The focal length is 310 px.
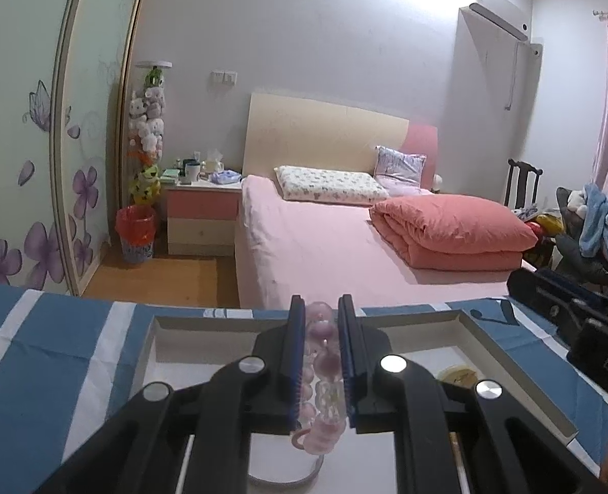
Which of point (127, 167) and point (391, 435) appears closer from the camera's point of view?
point (391, 435)

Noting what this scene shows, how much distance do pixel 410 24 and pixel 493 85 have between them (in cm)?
102.7

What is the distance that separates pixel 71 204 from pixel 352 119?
1.832m

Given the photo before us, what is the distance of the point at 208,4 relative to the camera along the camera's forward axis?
1.544m

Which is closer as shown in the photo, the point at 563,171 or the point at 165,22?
the point at 165,22

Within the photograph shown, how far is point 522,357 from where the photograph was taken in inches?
11.66

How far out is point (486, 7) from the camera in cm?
171.3

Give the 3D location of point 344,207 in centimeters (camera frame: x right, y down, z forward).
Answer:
(23.0, -22.2, 174.3)

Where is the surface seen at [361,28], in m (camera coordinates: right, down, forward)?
(0.398, -1.568, 1.829)

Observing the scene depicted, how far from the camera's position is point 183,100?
1.799m

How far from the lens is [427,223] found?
3.740ft

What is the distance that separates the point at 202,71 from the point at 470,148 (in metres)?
2.295

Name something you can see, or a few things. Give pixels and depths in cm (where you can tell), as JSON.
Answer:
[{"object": "pink sheet", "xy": [323, 248], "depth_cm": 125.8}, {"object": "folded coral quilt", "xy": [450, 232], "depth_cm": 112.8}, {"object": "shallow white box", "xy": [501, 355], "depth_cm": 25.9}, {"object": "grey ring", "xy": [282, 479]}, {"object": "blue-and-white striped cloth", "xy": [43, 355]}]

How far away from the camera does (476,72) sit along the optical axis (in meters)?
2.133

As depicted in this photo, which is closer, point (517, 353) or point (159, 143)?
point (517, 353)

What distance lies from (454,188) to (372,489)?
2806mm

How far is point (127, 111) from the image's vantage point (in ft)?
5.351

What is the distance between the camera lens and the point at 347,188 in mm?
1785
